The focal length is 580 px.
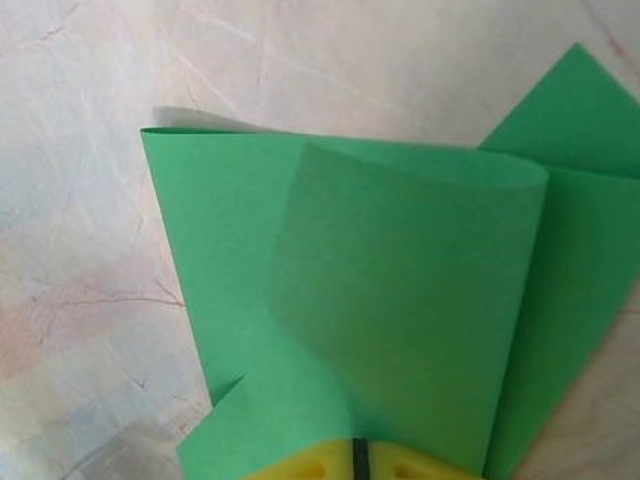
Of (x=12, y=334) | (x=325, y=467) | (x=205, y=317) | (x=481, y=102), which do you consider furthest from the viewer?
(x=12, y=334)

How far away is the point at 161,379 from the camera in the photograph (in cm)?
13.3

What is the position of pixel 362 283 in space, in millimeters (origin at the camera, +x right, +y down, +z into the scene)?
(6, 6, 77)

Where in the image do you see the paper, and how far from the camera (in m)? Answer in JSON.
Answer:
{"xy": [393, 268], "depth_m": 0.073}

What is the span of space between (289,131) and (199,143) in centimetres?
1.7

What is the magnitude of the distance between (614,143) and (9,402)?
9.87 inches

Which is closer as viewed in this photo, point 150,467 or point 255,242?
point 255,242

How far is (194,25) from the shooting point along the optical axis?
0.266 feet

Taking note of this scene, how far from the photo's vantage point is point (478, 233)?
62mm

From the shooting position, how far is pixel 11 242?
163 millimetres

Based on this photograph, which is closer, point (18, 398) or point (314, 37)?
point (314, 37)

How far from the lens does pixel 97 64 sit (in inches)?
3.96

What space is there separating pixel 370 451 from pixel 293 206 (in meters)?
0.037

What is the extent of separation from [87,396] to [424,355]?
131mm

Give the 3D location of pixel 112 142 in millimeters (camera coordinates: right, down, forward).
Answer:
(-37, -18, 107)

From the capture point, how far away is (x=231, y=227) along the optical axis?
0.092m

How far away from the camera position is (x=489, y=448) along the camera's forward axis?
74 mm

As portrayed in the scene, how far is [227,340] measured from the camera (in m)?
0.106
